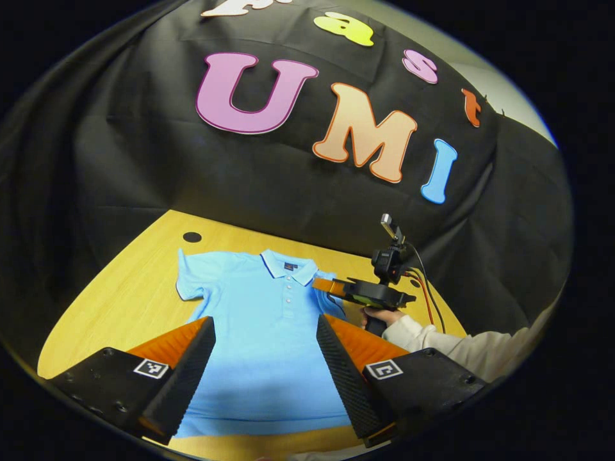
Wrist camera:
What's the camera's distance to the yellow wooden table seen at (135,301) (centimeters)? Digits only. 24
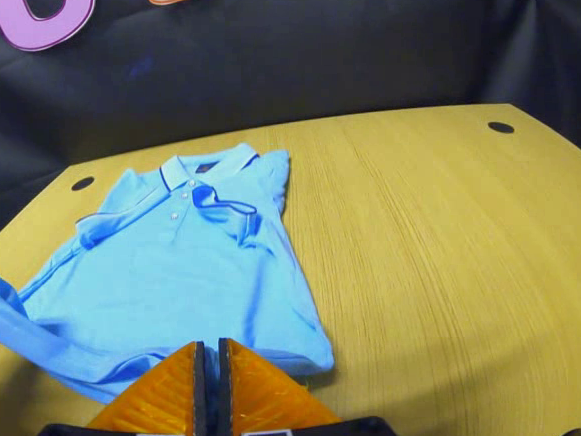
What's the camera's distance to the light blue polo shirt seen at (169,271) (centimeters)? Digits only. 31
